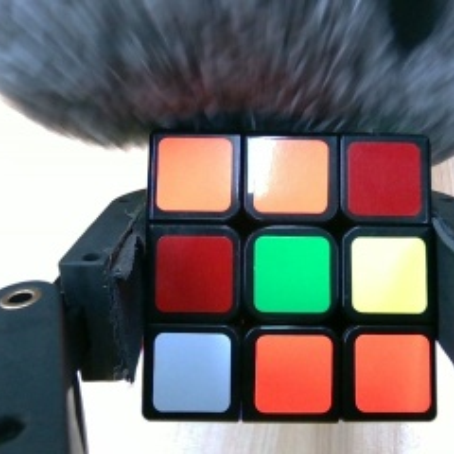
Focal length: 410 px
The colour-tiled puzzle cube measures 61mm across.
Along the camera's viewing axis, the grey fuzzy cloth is 91mm out.
